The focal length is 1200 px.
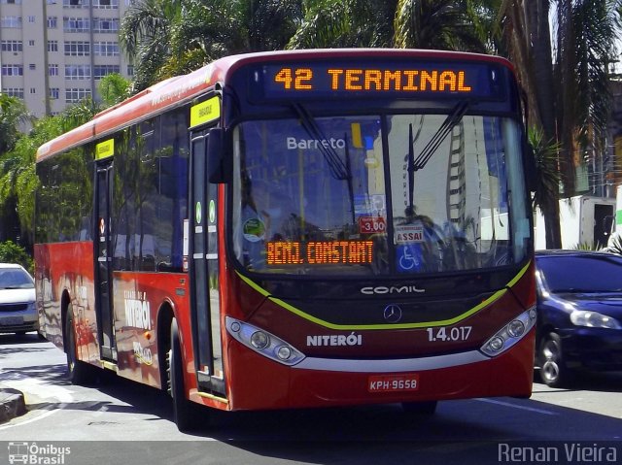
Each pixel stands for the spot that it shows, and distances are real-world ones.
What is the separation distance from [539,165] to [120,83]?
2800 centimetres

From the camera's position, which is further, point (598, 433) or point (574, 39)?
point (574, 39)

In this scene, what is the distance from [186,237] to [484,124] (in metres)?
2.68

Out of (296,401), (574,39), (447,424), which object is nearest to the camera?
(296,401)

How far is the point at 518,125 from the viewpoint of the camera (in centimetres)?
955

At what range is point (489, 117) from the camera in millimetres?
9414

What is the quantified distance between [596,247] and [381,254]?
743 inches

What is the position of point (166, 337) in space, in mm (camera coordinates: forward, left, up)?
(11031, 1329, -967)

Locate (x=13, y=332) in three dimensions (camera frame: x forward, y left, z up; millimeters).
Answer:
(23766, 5911, -1987)

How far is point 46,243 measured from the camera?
1738 cm

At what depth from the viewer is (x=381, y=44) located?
2419cm

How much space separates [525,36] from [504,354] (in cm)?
1418

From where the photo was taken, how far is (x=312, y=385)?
875cm

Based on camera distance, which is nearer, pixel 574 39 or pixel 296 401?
pixel 296 401

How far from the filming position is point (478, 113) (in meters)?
9.37

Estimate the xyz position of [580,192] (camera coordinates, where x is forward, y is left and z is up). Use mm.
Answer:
(38938, -8769, 1296)

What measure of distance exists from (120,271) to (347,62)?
441cm

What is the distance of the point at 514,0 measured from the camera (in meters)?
22.1

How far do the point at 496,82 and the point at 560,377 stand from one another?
15.5 feet

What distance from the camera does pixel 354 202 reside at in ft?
29.3

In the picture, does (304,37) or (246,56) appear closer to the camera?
(246,56)

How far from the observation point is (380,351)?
8.88 metres

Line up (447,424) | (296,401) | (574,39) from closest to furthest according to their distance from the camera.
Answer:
1. (296,401)
2. (447,424)
3. (574,39)
